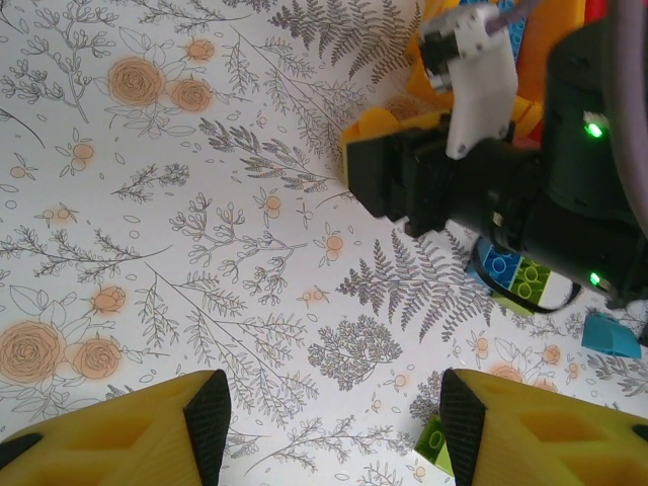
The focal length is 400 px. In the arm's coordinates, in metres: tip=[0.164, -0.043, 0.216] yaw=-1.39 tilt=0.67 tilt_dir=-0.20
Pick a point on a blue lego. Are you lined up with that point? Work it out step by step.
Blue lego: at (605, 336)
Going straight down, the gripper lands at: (255, 334)
Error right in the image ≈ 0.302 m
Error up in the image ≈ -0.011 m
Image right, in the arm's axes = (cos(yaw), sin(yaw)) = (cos(-1.39), sin(-1.39)) = (0.180, -0.984)
Image up, in the arm's axes = (-sin(yaw), cos(yaw)) = (0.984, 0.180)
Move = error right × image right + error up × image up = 0.302 × (0.180, -0.984) + (-0.011) × (0.984, 0.180) = (0.044, -0.299) m
Target = tip + move = (0.164, -0.043) + (0.044, -0.299) = (0.208, -0.342) m
Length of the move = √(0.044² + (-0.299)²) = 0.302 m
Lined up (within 0.02 m)? 0.302 ≥ 0.02, so no
